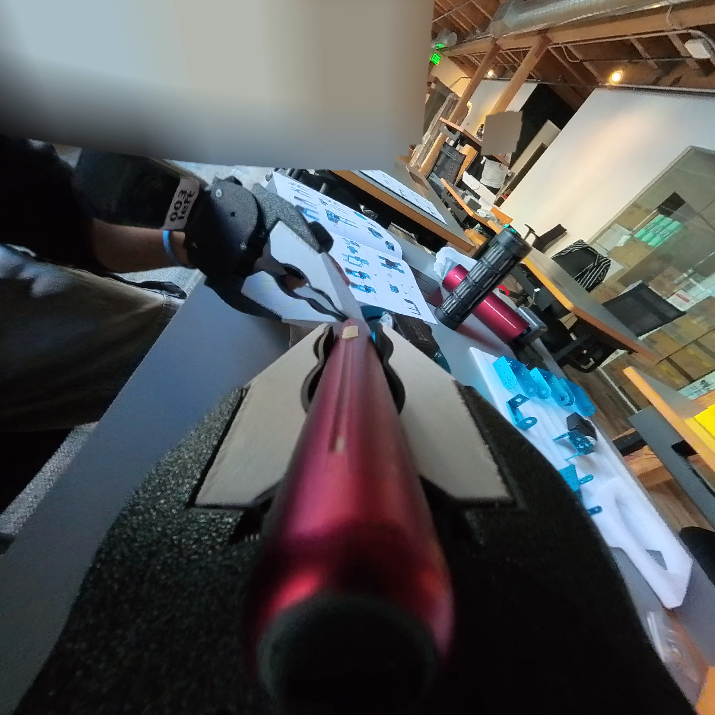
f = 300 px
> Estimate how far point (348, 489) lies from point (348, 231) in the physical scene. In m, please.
That's roughly 0.633 m.
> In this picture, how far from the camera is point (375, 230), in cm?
It's 69.0 cm away.
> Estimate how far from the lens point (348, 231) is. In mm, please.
Depth: 615 mm.
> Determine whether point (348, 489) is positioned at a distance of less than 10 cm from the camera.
Yes.
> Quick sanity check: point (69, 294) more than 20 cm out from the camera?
Yes.
